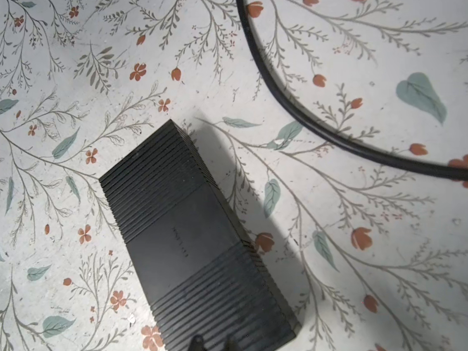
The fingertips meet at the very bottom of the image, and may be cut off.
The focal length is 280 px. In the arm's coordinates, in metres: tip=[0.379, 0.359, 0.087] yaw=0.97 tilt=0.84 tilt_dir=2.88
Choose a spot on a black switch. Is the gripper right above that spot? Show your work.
Black switch: pixel (195, 233)
Spot straight below the gripper: (243, 330)
Gap right in the image ≈ -0.026 m
Gap up in the image ≈ 0.047 m
Image right, in the arm's axes = (cos(yaw), sin(yaw)) = (cos(0.97), sin(0.97)) = (0.565, 0.825)
Image up, in the arm's axes = (-sin(yaw), cos(yaw)) = (-0.825, 0.565)
Move = gap right × image right + gap up × image up = -0.026 × (0.565, 0.825) + 0.047 × (-0.825, 0.565) = (-0.053, 0.005) m
Goal = tip + move = (0.379, 0.359) + (-0.053, 0.005) = (0.326, 0.364) m
Distance to move = √((-0.053)² + 0.005²) = 0.053 m
Lined up (within 0.02 m)? 0.053 ≥ 0.02, so no
